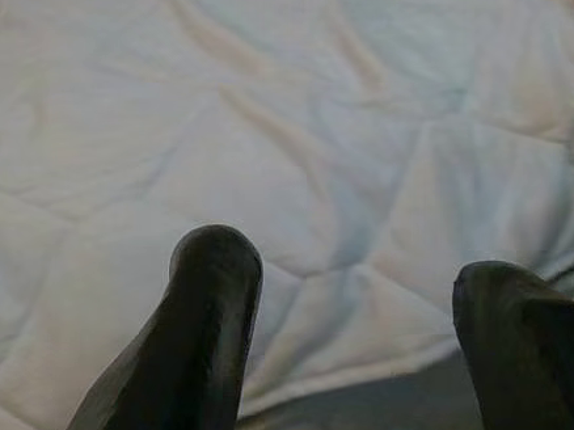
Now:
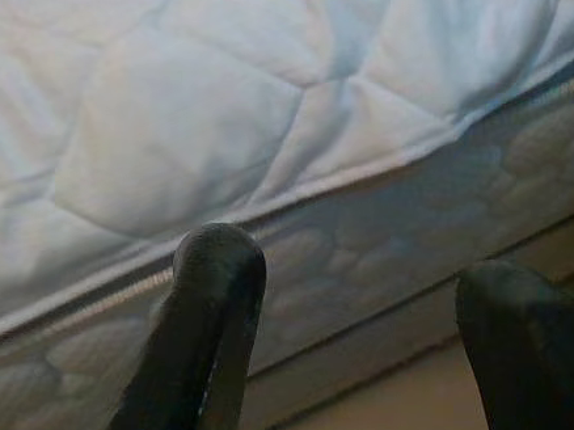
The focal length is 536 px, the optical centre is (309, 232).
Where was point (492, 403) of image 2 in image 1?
on the gripper
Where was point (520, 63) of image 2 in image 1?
[541, 251]
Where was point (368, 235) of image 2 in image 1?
[366, 427]
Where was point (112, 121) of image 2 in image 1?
[78, 307]
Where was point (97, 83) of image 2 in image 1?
[67, 261]
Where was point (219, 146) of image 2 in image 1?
hidden
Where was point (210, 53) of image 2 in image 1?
hidden
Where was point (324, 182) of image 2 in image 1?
[320, 382]
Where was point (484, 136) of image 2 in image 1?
hidden
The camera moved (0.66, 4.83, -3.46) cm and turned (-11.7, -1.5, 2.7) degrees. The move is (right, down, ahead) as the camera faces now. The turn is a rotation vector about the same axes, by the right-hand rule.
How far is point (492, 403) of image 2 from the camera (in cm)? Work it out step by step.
Match in image 1: it moves with the camera, so can't triangulate
Estimated depth ≈ 8.9 cm
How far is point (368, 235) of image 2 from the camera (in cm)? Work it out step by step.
Match in image 1: (366, 427)
Lens distortion: small
Corrected for the turn = (366, 427) rotated by (11.7, 1.5, -2.7) degrees = (383, 308)
Disparity in y = 308 - 235 = 73 px
Pixels from centre = 308 - 232 = 76 px
Depth = (focal length · move down - pixels from centre · move ahead) / disparity = (536 · 4.83 - 76 · (-3.46)) / 73 = (2588.88 - (-262.96)) / 73 = 2851.84 / 73 = 39.1 cm
